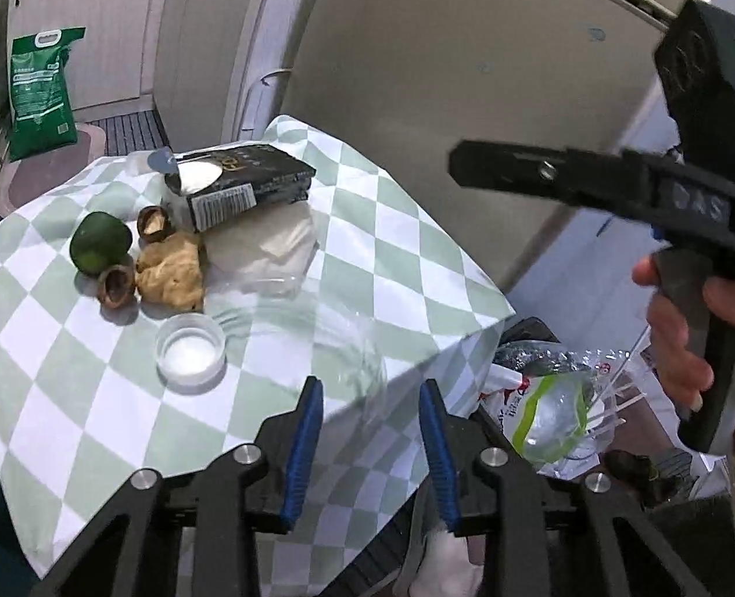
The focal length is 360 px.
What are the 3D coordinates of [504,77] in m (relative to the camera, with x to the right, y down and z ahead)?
(0.104, -0.169, 0.220)

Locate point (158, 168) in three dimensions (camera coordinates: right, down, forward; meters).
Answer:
(-0.094, -0.059, 0.133)

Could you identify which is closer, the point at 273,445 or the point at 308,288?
the point at 273,445

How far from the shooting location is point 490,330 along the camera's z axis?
19.9cm

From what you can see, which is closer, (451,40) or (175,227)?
(175,227)

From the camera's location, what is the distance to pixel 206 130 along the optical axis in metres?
0.558

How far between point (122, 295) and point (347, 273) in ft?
0.385

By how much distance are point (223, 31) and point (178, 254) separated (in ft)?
1.690

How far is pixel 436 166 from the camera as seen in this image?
0.311m

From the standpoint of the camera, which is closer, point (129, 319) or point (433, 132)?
point (129, 319)

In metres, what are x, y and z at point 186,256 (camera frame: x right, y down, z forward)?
(-0.079, -0.018, 0.141)

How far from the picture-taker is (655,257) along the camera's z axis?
0.124 m

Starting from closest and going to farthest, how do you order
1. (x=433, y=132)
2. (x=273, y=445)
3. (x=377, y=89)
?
1. (x=273, y=445)
2. (x=433, y=132)
3. (x=377, y=89)

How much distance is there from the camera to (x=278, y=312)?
0.164 meters

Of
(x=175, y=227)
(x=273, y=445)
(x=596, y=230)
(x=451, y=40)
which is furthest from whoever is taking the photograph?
(x=596, y=230)

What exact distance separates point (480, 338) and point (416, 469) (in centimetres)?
11.9

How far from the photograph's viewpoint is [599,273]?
560mm

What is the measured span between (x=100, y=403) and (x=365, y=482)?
155mm

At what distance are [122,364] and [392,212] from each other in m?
0.184

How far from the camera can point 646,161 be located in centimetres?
6.5

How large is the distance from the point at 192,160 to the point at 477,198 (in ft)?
0.738

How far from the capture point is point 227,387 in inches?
5.09

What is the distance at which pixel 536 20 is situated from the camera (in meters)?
0.176
